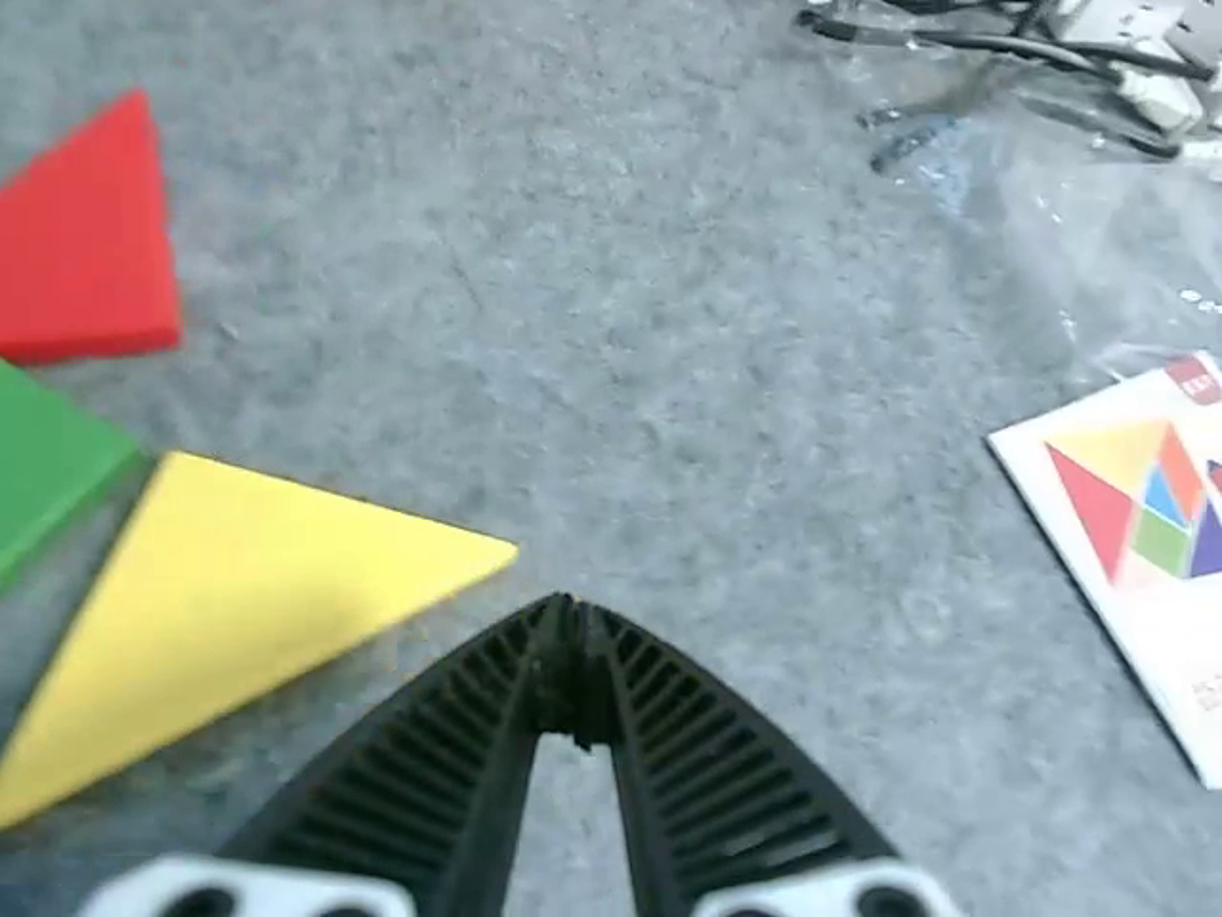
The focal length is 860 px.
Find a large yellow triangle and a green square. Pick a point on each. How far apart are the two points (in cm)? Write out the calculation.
Large yellow triangle: at (243, 577), depth ≈ 16.0 cm
Green square: at (1159, 543), depth ≈ 22.9 cm
Gap in the image plane ≈ 21.1 cm
Depth gap = 22.9 - 16.0 = 6.9 cm
Distance = sqrt(gap in the image plane^2 + depth gap^2) = sqrt(21.1^2 + 6.9^2) = 22.2 cm
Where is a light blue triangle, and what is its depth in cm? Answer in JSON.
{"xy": [1159, 501], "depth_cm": 23.6}
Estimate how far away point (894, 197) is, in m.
0.27
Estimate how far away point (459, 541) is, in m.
0.17
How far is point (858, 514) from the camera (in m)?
0.21
